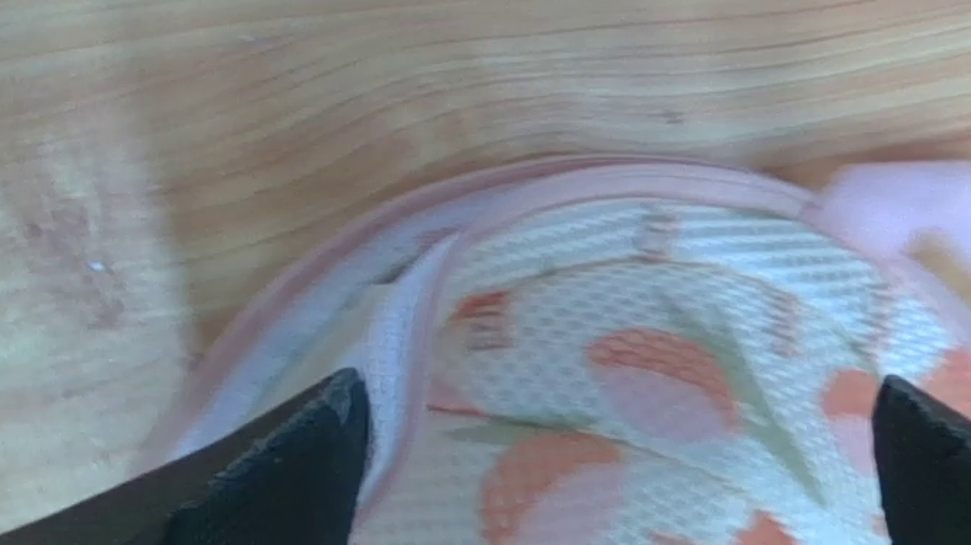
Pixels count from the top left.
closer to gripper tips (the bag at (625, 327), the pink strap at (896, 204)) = the bag
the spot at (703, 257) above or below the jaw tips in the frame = above
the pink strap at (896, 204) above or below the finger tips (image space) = above
